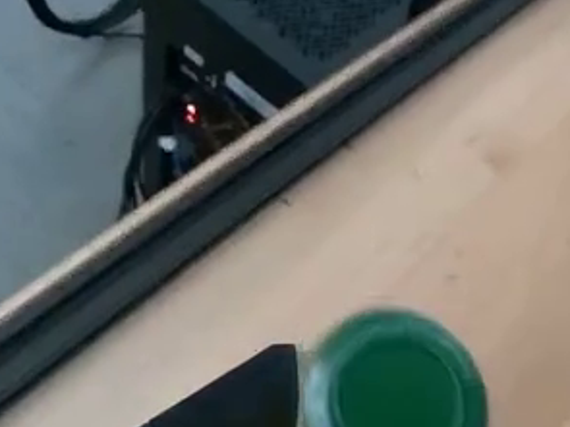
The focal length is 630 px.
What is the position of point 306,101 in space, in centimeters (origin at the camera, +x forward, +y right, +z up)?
(28.8, 1.1, 5.0)

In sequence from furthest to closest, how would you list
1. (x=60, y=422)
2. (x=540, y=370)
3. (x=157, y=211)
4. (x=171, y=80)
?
1. (x=171, y=80)
2. (x=540, y=370)
3. (x=157, y=211)
4. (x=60, y=422)

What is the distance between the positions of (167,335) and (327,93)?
12.6 centimetres

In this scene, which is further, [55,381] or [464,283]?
[464,283]

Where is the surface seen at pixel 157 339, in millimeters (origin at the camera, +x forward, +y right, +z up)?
(235, -46, -46)

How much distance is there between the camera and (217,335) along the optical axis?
240mm

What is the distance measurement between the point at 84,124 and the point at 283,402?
1195 millimetres

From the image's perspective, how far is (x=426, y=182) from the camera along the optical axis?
11.62 inches

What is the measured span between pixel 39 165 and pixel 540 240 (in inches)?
40.45

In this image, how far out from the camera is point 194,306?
9.58 inches

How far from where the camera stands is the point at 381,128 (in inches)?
11.99

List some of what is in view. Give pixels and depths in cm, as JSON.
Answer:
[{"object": "green-lidded jar", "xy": [387, 412], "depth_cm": 13.1}]

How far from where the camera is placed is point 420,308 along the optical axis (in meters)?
0.263

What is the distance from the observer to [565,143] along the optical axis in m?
0.329

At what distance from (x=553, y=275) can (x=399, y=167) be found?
9.2 centimetres

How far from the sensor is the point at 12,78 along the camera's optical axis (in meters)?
1.240

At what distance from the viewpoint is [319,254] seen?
0.870 ft

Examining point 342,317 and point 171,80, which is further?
point 171,80
